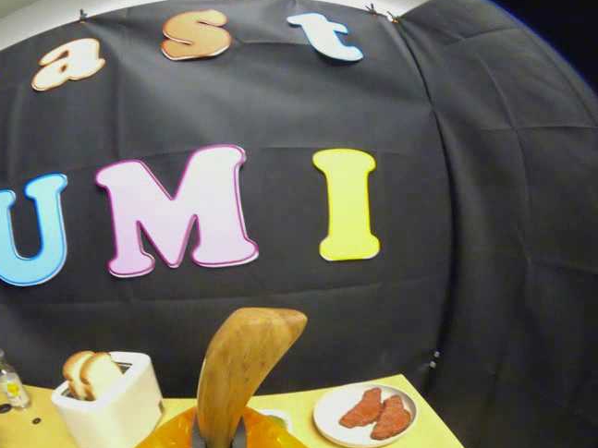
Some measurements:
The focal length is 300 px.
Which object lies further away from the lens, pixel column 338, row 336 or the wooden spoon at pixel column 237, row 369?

pixel column 338, row 336

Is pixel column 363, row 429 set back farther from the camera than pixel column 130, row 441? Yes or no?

Yes

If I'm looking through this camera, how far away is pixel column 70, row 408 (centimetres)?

25.7

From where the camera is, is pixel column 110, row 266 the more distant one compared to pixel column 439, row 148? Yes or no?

No

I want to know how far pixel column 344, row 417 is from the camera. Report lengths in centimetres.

44.1

